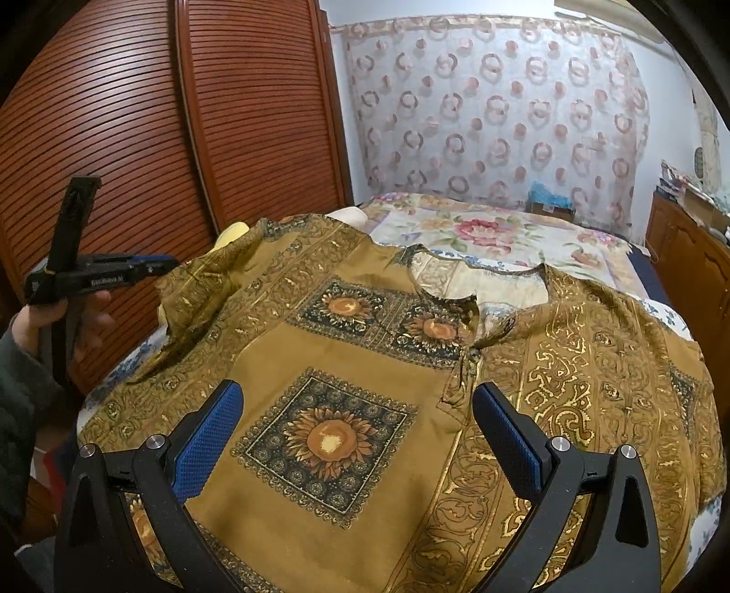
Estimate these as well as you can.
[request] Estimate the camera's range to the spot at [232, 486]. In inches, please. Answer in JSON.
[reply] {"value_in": 5.7}
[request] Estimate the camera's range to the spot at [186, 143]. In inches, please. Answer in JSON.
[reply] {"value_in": 24.9}
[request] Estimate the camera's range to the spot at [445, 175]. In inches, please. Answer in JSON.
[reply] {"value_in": 73.1}
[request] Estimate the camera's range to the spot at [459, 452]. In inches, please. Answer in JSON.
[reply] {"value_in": 5.8}
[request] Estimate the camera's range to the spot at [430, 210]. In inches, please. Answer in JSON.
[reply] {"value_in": 50.3}
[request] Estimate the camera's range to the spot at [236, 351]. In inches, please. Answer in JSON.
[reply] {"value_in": 9.4}
